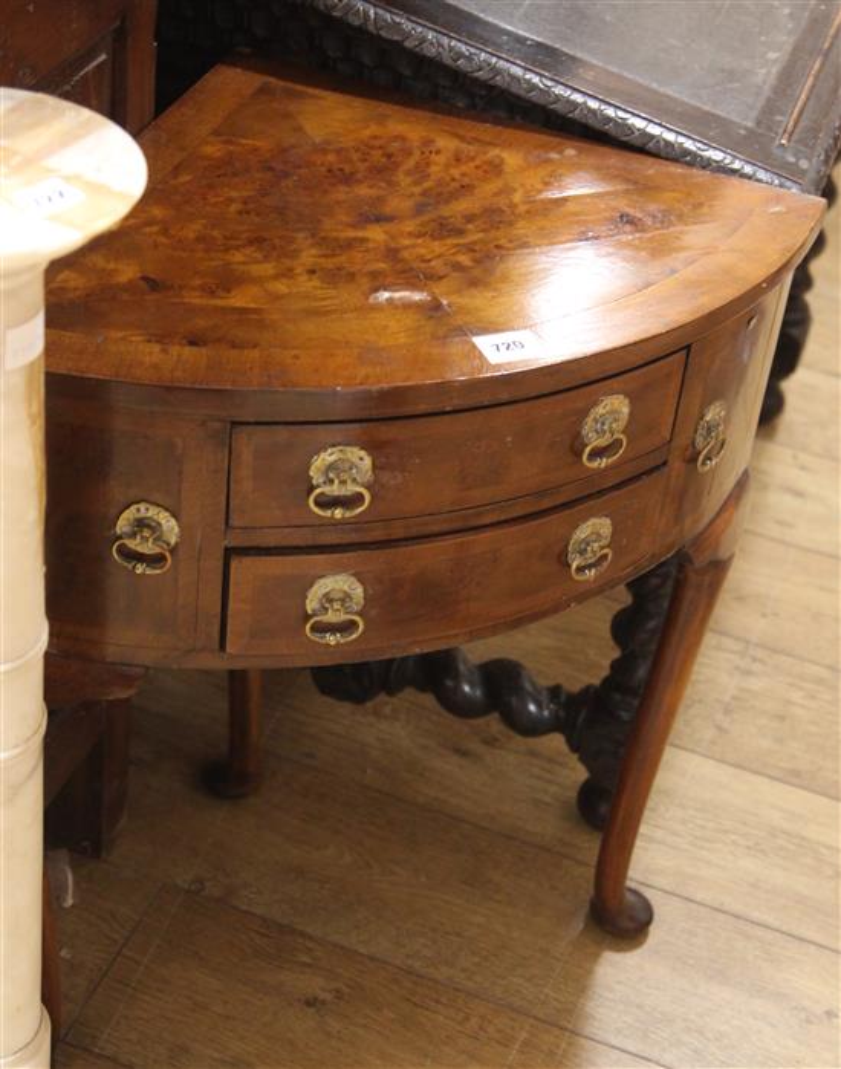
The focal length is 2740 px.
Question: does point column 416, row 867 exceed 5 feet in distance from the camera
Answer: Yep

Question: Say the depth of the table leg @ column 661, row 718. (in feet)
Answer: 9.1 feet

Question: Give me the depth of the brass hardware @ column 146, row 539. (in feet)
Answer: 7.1 feet

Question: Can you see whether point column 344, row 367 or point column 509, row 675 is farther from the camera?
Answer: Point column 509, row 675

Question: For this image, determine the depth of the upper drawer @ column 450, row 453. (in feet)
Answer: 7.2 feet

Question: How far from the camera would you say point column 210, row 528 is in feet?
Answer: 7.1 feet

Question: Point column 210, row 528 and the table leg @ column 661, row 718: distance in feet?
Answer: 2.5 feet

